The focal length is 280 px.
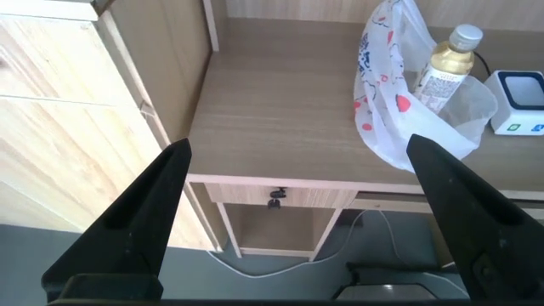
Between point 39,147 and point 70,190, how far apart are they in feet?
0.626

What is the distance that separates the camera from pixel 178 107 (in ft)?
1.686

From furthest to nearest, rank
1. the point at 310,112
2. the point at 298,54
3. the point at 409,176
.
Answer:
1. the point at 298,54
2. the point at 310,112
3. the point at 409,176

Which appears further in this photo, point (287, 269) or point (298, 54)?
point (287, 269)

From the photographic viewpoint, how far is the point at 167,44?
1.460 feet

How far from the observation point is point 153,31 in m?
0.395

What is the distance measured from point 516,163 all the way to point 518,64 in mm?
300

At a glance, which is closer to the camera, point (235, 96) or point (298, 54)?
point (235, 96)

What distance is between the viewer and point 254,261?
105.7 cm

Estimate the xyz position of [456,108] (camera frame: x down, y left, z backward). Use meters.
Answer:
(-0.096, -0.350, -0.524)

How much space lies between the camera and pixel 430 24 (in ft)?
2.295

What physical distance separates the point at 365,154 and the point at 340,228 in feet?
2.311

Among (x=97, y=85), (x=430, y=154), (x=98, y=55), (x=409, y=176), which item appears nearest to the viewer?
(x=430, y=154)

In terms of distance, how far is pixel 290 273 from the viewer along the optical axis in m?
1.034

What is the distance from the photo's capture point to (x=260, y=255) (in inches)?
42.08

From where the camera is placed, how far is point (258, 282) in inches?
40.10

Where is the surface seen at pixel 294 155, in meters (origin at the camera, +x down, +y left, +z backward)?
(-0.007, -0.045, -0.486)

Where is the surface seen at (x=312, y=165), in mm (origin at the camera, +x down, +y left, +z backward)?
(9, -73, -475)

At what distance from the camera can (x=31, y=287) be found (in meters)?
1.028

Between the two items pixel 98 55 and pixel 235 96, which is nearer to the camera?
pixel 98 55

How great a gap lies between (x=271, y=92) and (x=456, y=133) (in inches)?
12.81

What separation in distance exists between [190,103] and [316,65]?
0.921 feet

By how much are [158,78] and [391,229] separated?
102.7cm
